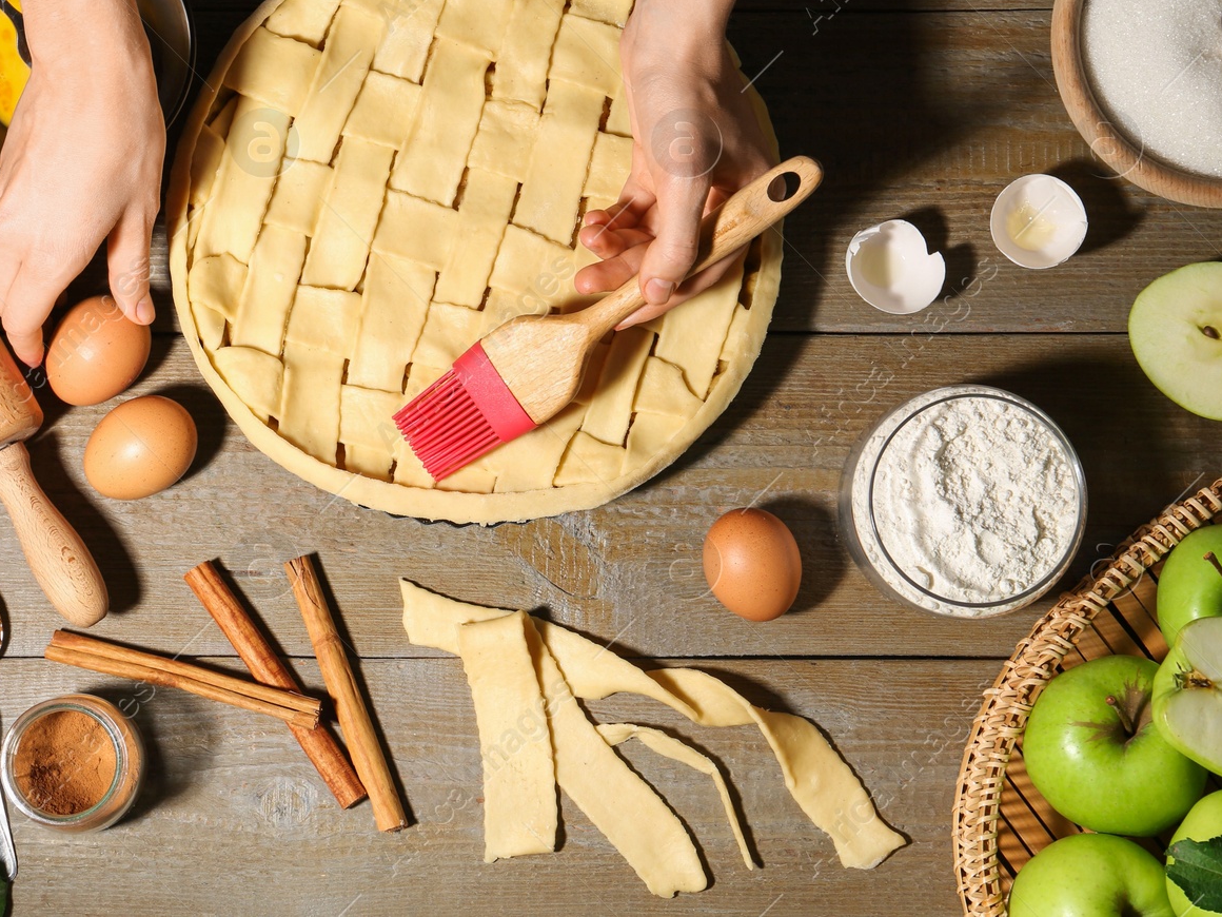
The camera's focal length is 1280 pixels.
* **est. distance the pie dish seen at 434,217 to the cinnamon stick seen at 347,694:** 234 mm.
* **foreground pick, the cinnamon stick seen at 347,694 vs the silicone pastry brush seen at 563,344:** The silicone pastry brush.
* **depth of the glass jar of flour seen at 964,503:** 578 mm.
* **the pie dish seen at 434,217 camera depth:** 582 mm.
* **the spot at 447,127 camera distance:** 586 mm.
* **the silicone pastry brush seen at 563,344 ↔ the spot at 1014,346 distance:** 263 mm.
